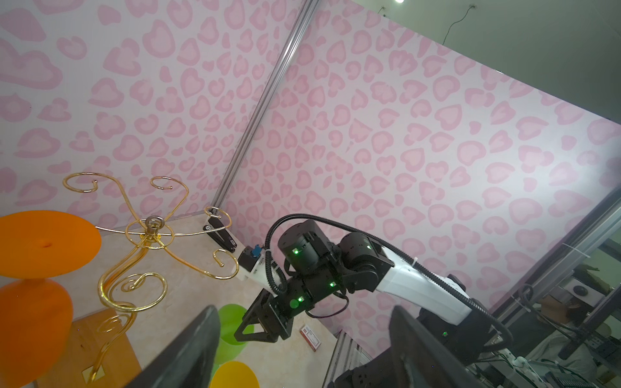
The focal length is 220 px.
Prompt: Depth to the point at <243, 202>, please.
Response: 97.7 cm

Prompt: distance from camera to the point at <240, 117>?
Response: 83.7 cm

Prompt: From where this photo was taken, how far away is the point at <368, 90>?
Response: 74.7 cm

Prompt: What depth would a depth sensor at the camera report for the point at <212, 166>?
Response: 86.8 cm

Prompt: Give me the depth of the point at <513, 211>.
Response: 62.2 cm

